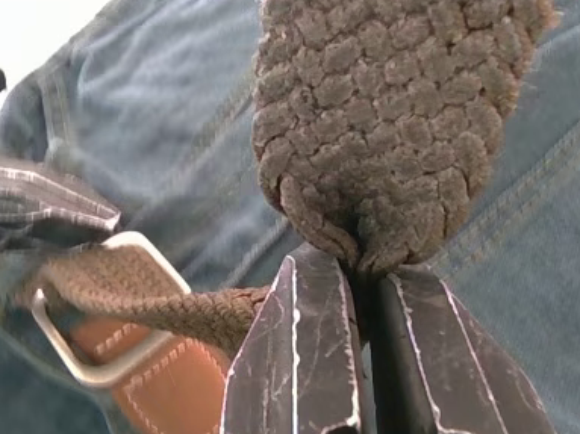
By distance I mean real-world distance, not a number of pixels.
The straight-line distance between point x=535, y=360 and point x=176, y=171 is 17.2 centimeters.
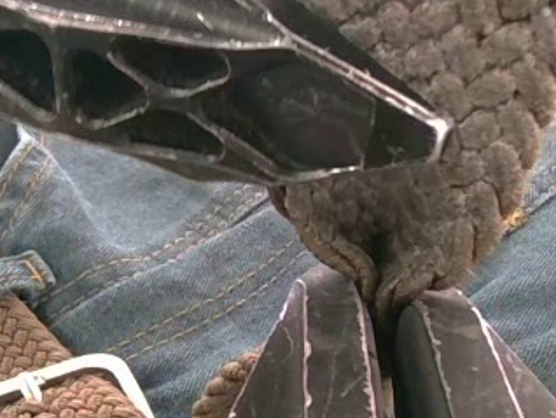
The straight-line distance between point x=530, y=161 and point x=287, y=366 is 3.7 centimeters.
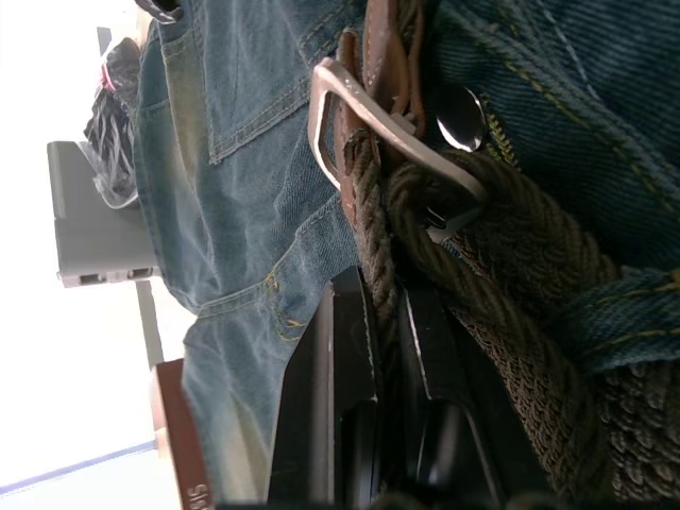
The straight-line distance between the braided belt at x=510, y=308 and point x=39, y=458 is 74.8 centimeters.
